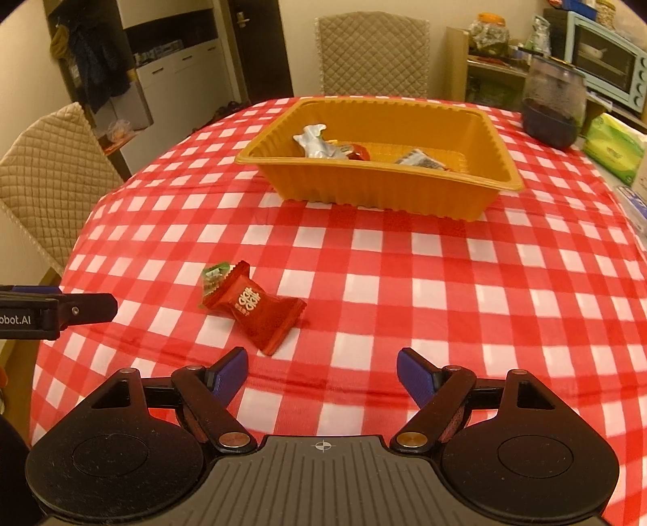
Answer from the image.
### What's the length of the vector from pixel (146,348) to pixel (554,245) in cm? A rough figure will do.
41

### What's the length of the vector from pixel (83,281) to pixel (213,113) in cm? A rough figure will do.
282

### What's the length of the vector from pixel (367,125) to pixel (315,332) in cm? A rough figure will do.
32

### How far does the camera sit from pixel (83,281) in cm? A rough figure will do.
29

### What is the depth value of pixel (157,86) in cm? A rough figure will do.
171

### How far is pixel (554,245) from where the picture was taken in cm? A rough figure will do.
25

### Which sits further from the lens, pixel (367,125) or pixel (146,348)?
pixel (367,125)

### What's the depth to pixel (315,332) in cm? A rough figure will do.
22

